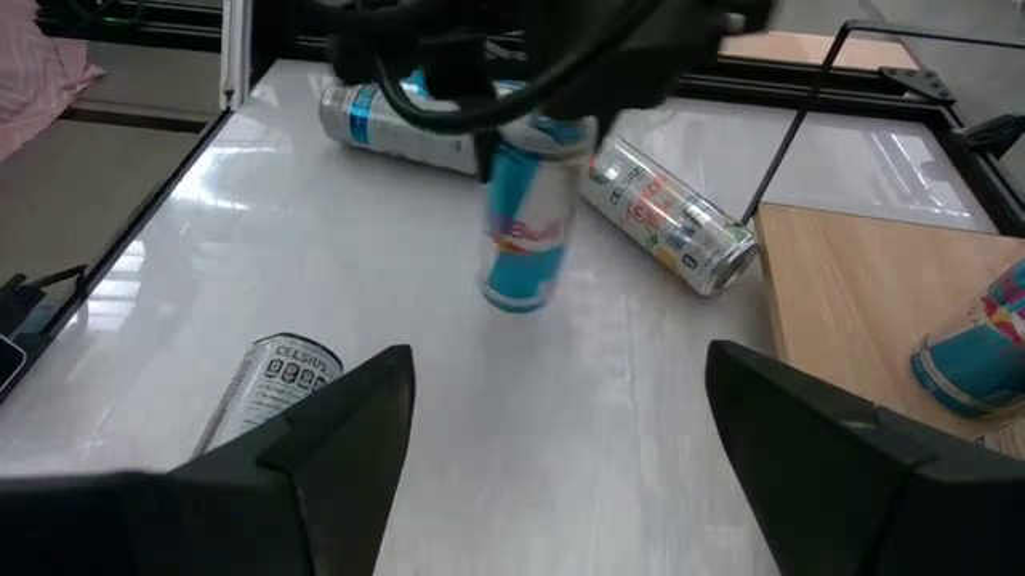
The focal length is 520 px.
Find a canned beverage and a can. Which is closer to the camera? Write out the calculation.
Canned beverage: pixel (538, 175), depth: about 25.6 cm
Can: pixel (678, 224), depth: about 36.9 cm
Comparison: 25.6 < 36.9
Closer to the camera: canned beverage
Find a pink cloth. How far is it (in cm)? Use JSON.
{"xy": [48, 72], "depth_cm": 185.2}
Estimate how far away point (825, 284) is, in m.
0.345
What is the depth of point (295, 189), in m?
0.450
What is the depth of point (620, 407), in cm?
33.2
